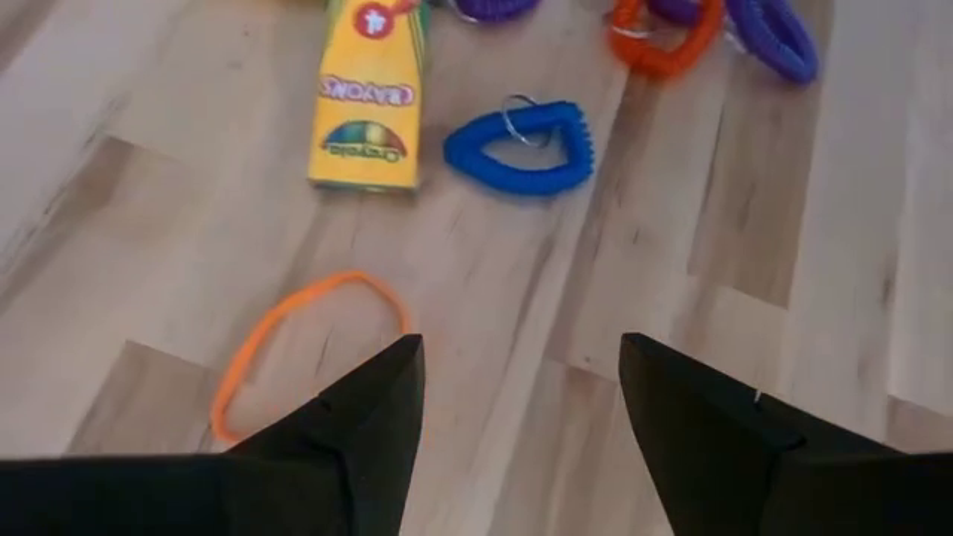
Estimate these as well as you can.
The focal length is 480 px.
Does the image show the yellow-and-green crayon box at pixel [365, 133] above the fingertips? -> Yes
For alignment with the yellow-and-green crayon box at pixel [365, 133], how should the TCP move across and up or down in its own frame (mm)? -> Left 54 mm, up 40 mm
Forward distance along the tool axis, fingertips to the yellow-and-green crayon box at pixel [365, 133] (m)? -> 0.081 m
